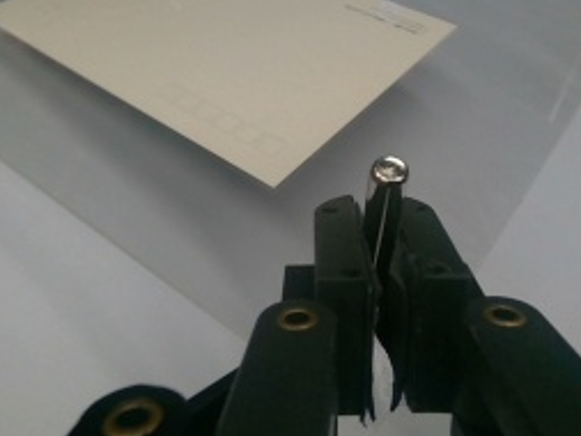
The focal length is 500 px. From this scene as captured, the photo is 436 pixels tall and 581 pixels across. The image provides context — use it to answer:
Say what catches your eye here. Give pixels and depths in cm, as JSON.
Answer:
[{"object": "thin metal screw", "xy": [386, 173], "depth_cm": 9.2}]

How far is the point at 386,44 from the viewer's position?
0.21 metres

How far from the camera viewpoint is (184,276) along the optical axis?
0.599ft

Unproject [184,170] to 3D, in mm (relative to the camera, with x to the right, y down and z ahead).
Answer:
(-43, -20, 209)

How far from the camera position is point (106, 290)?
0.18 m

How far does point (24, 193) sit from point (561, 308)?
211 mm

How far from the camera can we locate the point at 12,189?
0.653ft

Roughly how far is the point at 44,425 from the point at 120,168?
9.8cm

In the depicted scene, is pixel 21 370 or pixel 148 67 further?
pixel 148 67

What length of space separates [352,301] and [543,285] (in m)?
0.14

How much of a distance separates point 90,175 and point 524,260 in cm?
17.8

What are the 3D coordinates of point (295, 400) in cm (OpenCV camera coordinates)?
(0.1, 2.0, 5.6)

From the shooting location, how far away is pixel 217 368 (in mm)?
165

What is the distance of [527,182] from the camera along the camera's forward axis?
0.720 ft

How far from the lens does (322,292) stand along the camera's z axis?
3.02 inches

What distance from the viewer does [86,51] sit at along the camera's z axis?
21.7 cm

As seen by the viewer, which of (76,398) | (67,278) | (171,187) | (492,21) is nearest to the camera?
(76,398)

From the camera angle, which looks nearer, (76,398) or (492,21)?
(76,398)
